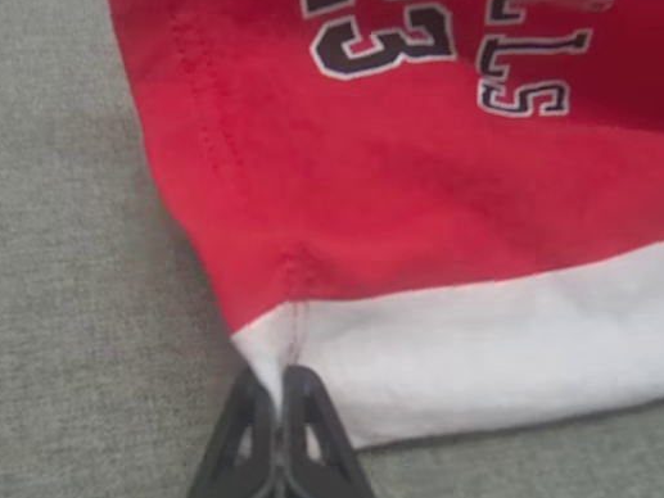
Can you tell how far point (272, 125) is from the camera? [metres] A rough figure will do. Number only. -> 0.13
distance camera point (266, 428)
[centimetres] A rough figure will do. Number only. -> 9
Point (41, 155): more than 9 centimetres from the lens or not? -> yep
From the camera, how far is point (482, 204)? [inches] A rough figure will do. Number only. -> 5
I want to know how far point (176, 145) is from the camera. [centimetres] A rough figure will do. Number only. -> 13
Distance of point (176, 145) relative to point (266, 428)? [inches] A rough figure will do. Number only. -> 3
